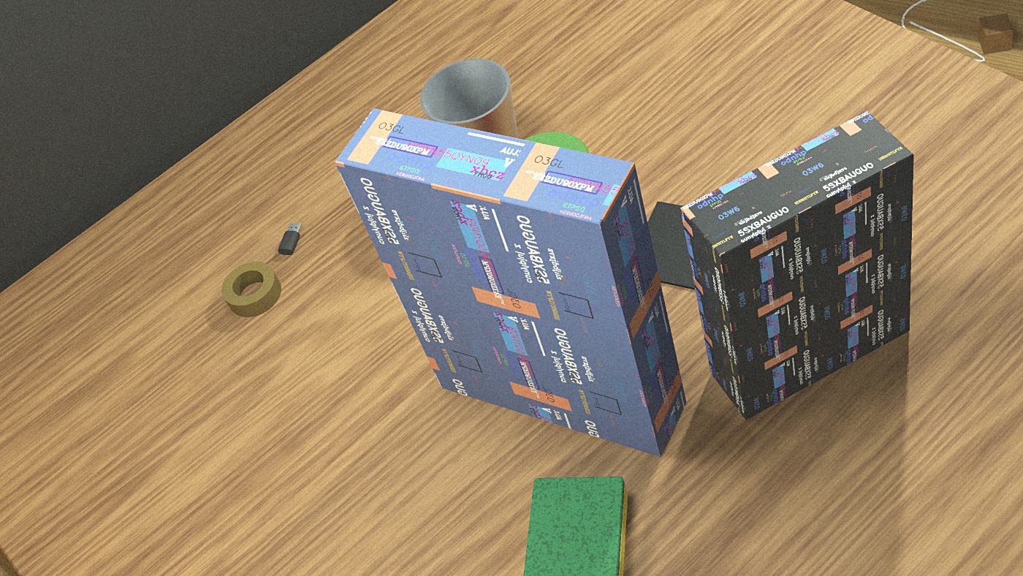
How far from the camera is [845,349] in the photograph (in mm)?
1046

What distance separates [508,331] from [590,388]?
80mm

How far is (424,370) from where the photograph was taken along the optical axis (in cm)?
116.0

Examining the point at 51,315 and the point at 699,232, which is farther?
the point at 51,315

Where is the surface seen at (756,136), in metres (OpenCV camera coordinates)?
(0.238, -0.147, 1.246)

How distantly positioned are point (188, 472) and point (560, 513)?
356 mm

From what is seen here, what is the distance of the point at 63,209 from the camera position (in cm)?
140.3

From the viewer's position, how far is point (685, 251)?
1.173 metres

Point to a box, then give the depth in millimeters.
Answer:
(522,273), 921 millimeters

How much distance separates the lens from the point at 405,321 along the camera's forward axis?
120.1 centimetres

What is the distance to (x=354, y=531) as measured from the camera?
1072 millimetres

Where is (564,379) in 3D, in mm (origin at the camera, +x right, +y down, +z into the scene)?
(42, 73, 1020)

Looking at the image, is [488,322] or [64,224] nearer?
[488,322]

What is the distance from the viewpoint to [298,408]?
1.165 meters

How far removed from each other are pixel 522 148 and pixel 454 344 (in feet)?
0.769

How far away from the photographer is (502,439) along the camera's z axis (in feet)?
3.593

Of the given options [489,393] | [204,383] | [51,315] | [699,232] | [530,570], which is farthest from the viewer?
[51,315]

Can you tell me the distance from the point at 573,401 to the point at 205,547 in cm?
34.0
